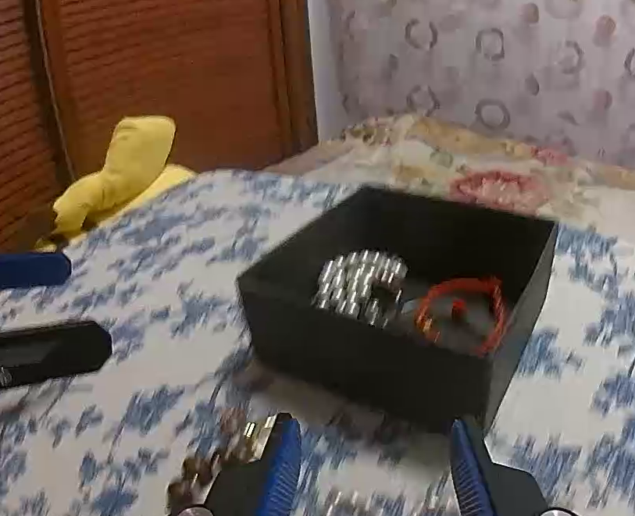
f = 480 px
<question>From this vantage point, how far off is the spot at (269,32)?</question>
<answer>128.1 centimeters</answer>
<question>How far into the scene is the spot at (140,314), counting from the camera?</question>
<answer>31.8 centimeters</answer>
<question>Work out whether the spot at (160,249) or the spot at (580,273) is the more distant one.</question>
<answer>The spot at (160,249)</answer>
